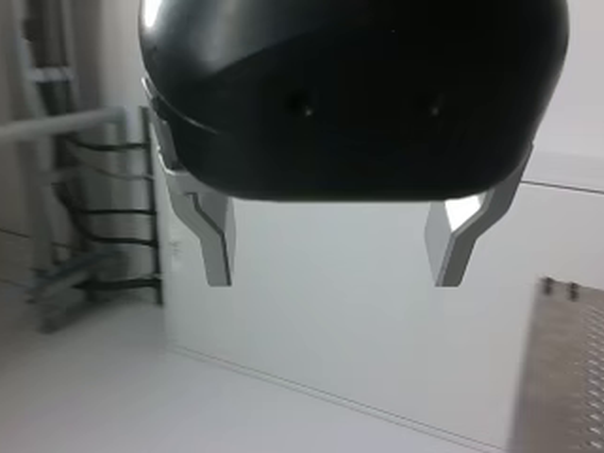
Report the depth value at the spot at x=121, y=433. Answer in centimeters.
approx. 140.4 cm
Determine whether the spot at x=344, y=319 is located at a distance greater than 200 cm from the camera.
no
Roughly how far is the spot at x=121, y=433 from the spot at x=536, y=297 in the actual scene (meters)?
approx. 1.091 m
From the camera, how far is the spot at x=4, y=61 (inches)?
approx. 65.8 in
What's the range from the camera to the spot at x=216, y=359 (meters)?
approx. 1.712 m
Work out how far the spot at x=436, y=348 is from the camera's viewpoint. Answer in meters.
approx. 1.385 m
